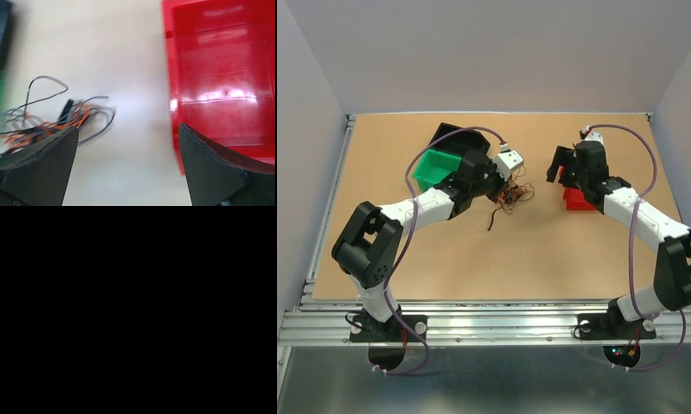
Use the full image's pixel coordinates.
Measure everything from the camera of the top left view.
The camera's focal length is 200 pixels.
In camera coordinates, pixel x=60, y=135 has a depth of 119 mm.
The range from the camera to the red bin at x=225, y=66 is 238 mm.
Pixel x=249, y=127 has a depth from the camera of 230 mm.
